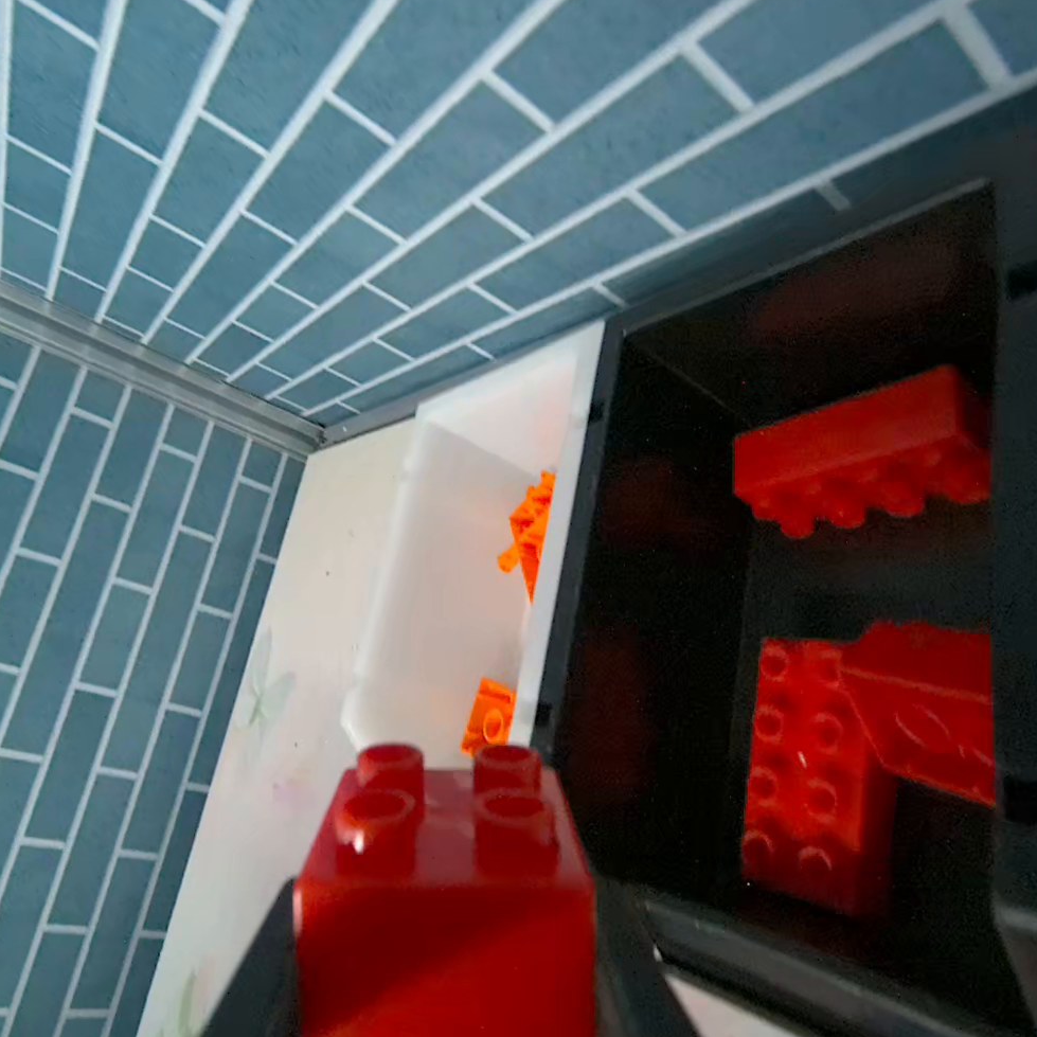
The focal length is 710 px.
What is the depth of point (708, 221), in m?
0.316
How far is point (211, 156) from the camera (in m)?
0.370
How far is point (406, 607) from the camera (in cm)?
31.6
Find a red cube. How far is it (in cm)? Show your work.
Location: (444, 894)
Opposite edges: (296, 926), (594, 926)
Span in the image = 594 - 296 = 298 px
True span ~ 3.0 cm
Distance = focal length * true span / span in the image = 710 * 3.0 / 298 = 7.1 cm
